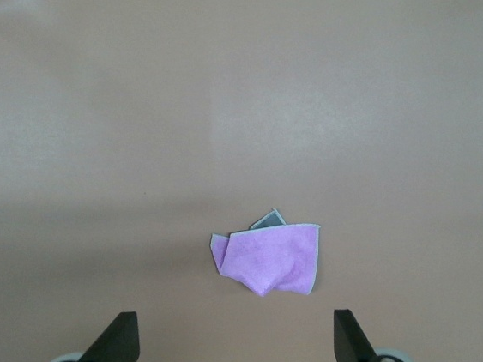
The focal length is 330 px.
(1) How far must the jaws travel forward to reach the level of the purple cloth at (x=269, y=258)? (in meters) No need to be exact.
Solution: 0.43
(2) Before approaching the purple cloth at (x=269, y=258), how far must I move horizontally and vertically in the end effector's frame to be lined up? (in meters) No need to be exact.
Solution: 0.03 to the right; 0.11 down
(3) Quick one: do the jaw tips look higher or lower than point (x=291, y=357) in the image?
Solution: higher
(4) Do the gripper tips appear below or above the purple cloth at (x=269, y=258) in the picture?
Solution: below
